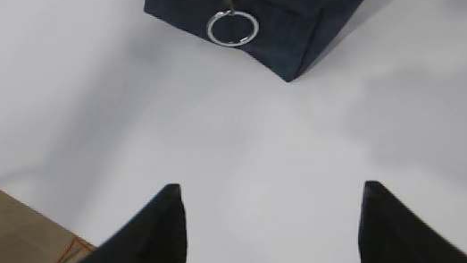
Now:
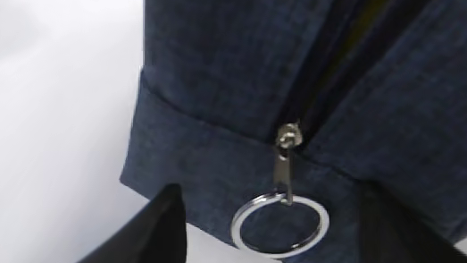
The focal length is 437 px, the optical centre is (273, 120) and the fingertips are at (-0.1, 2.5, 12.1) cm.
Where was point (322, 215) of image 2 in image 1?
[253, 20]
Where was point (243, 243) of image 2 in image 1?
[214, 39]
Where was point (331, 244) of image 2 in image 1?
[262, 36]
